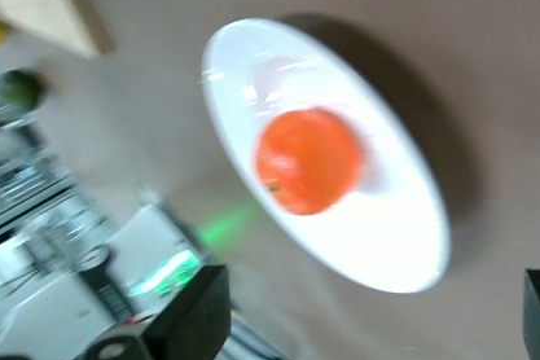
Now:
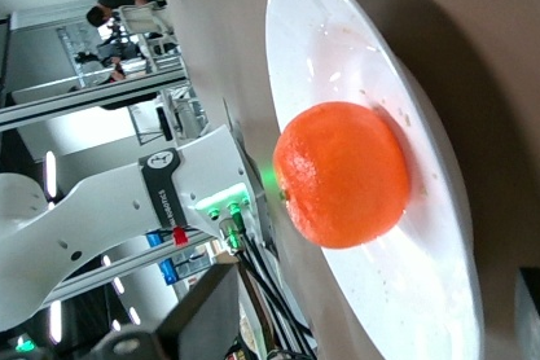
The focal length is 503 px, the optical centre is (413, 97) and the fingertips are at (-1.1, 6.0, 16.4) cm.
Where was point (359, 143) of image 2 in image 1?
[316, 132]
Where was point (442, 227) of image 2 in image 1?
[393, 172]
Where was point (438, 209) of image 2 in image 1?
[386, 160]
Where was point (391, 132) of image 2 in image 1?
[335, 120]
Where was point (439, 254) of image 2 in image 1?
[398, 191]
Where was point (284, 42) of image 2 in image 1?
[226, 86]
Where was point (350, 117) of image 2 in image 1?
[304, 117]
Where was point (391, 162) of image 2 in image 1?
[342, 139]
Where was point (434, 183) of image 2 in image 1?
[380, 142]
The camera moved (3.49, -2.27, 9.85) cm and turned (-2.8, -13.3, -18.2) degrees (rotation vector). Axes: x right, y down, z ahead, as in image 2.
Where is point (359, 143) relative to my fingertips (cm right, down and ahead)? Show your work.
Match in image 1: (316, 132)
Lens distortion: small
With the camera's turn undone = (316, 132) rotated by (2.8, 13.3, 18.2) degrees = (430, 94)
Parallax in x = 430 - 359 = 71 px
Pixels from centre = 430 - 413 = 17 px
Depth = (focal length * move right - pixels from centre * move ahead) / parallax = (503 * 3.49 - 17 * 9.85) / 71 = (1755.47 - 167.45) / 71 = 1588.02 / 71 = 22.4 cm
Right of the camera = (x - centre x) * depth / focal length = (359 - 413) * 22.4 / 503 = -2.4 cm
Down from the camera = (y - centre y) * depth / focal length = (143 - 97) * 22.4 / 503 = 2.0 cm
Offset = (right, down, depth) - fingertips = (-2.4, 2.0, 22.4) - (-1.1, 6.0, 16.4) = (-1.3, -4.0, 6.0) cm
Between the fingers? no
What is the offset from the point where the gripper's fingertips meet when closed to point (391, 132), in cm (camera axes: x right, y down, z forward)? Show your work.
Match in image 1: (335, 120)
Lens distortion: small
With the camera's turn undone = (335, 120) rotated by (2.8, 13.3, 18.2) degrees = (451, 89)
Parallax in x = 451 - 391 = 60 px
Pixels from centre = 451 - 413 = 38 px
Depth = (focal length * move right - pixels from centre * move ahead) / parallax = (503 * 3.49 - 38 * 9.85) / 60 = (1755.47 - 374.3) / 60 = 1381.17 / 60 = 23.0 cm
Right of the camera = (x - centre x) * depth / focal length = (391 - 413) * 23.0 / 503 = -1.0 cm
Down from the camera = (y - centre y) * depth / focal length = (132 - 97) * 23.0 / 503 = 1.6 cm
Offset = (right, down, depth) - fingertips = (-1.0, 1.6, 23.0) - (-1.1, 6.0, 16.4) = (0.1, -4.4, 6.6) cm
Between the fingers? no
